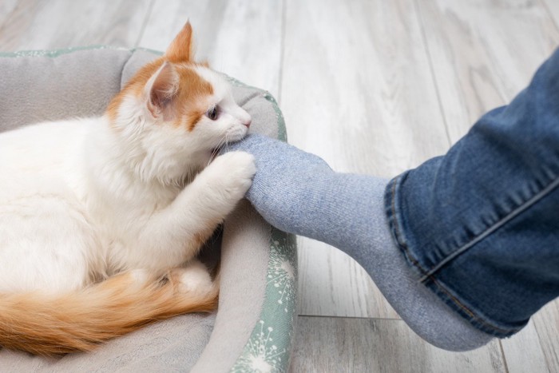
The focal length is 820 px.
The estimated distance from the point at (120,258) to the gray sock at (350,231) is 225mm.
The estimated distance from the point at (511,163) to the point at (37,196) is 400mm.
The estimated depth of the gray sock at (350,231) from the camera is 627mm.
Measured from the camera, the closer of the point at (88,218) and the point at (511,163) is the point at (511,163).
The estimated depth of the point at (37,196) from the camera is 713mm.
Looking through the camera, the point at (120,258) is about 734mm away.
